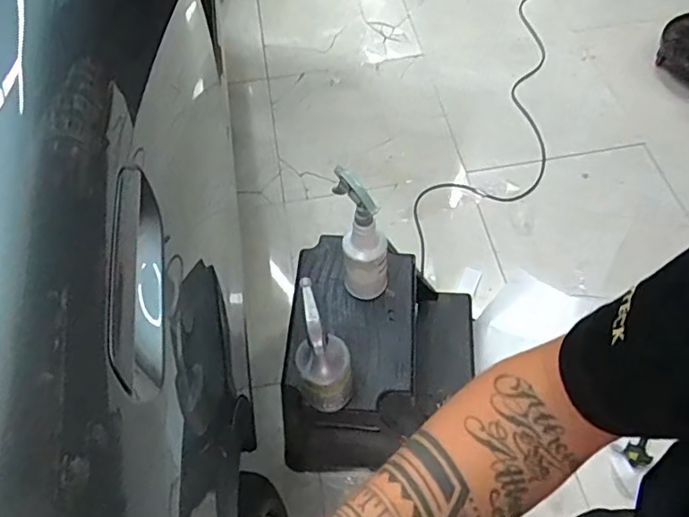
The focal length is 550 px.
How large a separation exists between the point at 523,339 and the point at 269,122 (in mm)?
1192

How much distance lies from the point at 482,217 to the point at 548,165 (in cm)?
29.7

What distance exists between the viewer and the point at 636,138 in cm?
197.8

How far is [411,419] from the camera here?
3.614 feet

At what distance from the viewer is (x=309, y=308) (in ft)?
2.695

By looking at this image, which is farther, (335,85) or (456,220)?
(335,85)

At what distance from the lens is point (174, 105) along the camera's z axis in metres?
1.660

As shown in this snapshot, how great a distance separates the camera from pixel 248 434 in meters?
1.160

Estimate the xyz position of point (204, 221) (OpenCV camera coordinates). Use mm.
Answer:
(-416, -110, 1646)

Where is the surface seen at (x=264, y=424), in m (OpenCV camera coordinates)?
(-0.211, 0.436, 1.456)

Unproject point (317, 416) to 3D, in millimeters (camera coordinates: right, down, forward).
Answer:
(-54, 313, 1097)

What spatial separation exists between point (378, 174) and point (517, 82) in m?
0.691

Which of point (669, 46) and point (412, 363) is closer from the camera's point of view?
point (412, 363)

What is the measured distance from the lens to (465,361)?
1.395 m

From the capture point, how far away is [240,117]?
2.052m

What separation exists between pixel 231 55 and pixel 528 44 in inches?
47.12

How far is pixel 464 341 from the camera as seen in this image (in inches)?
55.89

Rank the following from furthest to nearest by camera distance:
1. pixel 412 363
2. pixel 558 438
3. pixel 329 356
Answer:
pixel 412 363 → pixel 329 356 → pixel 558 438

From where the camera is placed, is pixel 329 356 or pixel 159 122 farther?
pixel 159 122

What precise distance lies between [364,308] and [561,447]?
839 millimetres

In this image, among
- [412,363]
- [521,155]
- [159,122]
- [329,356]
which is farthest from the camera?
[521,155]

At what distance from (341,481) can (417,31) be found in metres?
1.839

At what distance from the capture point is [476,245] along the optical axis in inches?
71.93
